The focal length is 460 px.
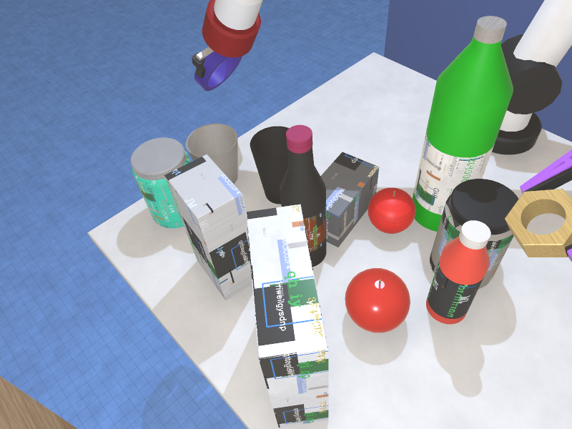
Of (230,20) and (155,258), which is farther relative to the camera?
(155,258)

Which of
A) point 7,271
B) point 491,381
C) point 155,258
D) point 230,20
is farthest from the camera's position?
point 7,271

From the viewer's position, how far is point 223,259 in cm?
59.0

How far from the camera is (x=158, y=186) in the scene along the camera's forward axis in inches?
26.18

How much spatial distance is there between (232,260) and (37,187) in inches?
75.97

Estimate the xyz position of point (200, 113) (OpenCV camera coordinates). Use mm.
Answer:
(-456, -539, 2453)

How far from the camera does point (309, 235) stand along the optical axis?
2.038 ft

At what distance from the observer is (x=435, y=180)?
2.080 ft

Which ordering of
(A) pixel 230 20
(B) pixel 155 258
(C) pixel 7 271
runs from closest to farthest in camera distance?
(A) pixel 230 20
(B) pixel 155 258
(C) pixel 7 271

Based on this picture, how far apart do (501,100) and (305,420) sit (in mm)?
432

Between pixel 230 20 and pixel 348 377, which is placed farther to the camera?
pixel 230 20

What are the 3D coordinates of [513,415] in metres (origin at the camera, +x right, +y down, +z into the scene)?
(0.262, 0.231, 0.531)

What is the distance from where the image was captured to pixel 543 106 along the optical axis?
2.380ft

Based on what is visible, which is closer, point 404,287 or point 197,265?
point 404,287

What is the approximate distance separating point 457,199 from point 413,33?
22.73 inches

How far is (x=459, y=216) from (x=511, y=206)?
2.52 inches

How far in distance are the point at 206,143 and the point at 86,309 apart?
1217mm

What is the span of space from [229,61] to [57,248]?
1451mm

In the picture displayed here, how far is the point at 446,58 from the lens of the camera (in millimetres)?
970

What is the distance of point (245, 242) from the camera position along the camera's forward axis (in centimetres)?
59.5

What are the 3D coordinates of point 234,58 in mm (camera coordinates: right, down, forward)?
(-92, -279, 824)

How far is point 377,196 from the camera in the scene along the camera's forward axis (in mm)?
682

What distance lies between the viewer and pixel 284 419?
51.8 centimetres
